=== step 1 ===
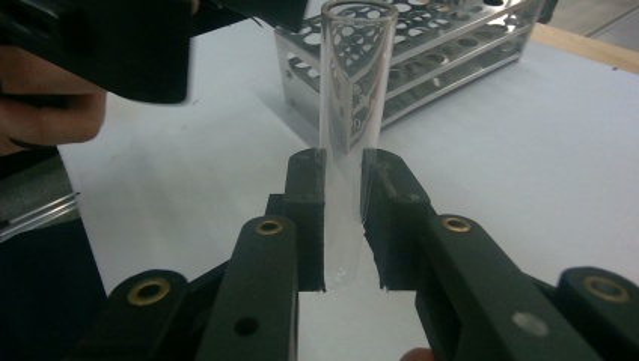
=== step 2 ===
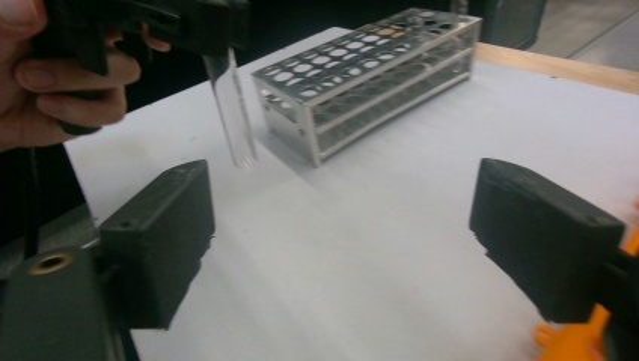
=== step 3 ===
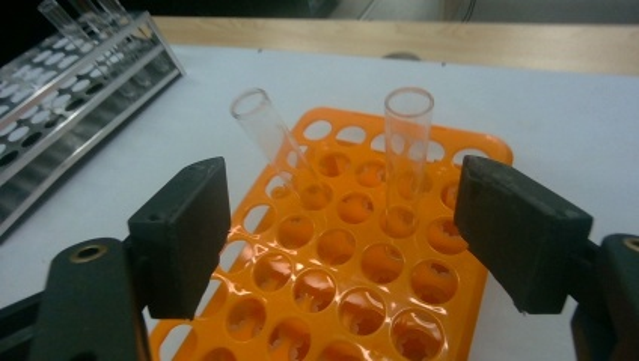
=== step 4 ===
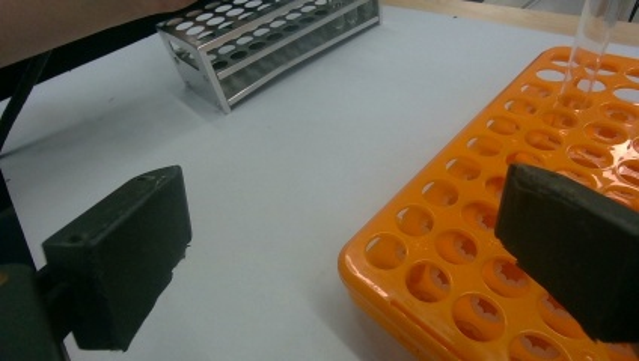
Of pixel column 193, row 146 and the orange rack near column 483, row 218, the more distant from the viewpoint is pixel column 193, row 146.
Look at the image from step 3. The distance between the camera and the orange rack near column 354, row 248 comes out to 15.0 centimetres.
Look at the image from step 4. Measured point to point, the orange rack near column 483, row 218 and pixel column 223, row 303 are 15.3 centimetres apart.
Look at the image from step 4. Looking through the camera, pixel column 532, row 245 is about 7.6 centimetres away.
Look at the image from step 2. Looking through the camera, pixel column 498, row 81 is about 39.6 centimetres away.
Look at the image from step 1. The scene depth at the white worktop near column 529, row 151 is 26.9 centimetres.
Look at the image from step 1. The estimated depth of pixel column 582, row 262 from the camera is 20.3 centimetres.
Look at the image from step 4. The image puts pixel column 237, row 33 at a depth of 30.6 centimetres.
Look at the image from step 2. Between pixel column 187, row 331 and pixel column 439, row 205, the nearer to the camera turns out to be pixel column 187, row 331.
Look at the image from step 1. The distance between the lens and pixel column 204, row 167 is 27.8 centimetres.
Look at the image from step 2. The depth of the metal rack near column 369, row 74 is 30.8 centimetres.
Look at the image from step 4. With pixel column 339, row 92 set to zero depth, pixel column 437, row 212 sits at -17.4 centimetres.
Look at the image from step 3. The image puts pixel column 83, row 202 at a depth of 28.3 centimetres.
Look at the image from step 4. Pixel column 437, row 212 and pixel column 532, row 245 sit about 8.4 centimetres from each other.
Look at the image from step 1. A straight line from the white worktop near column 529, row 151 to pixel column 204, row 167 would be 27.2 centimetres long.
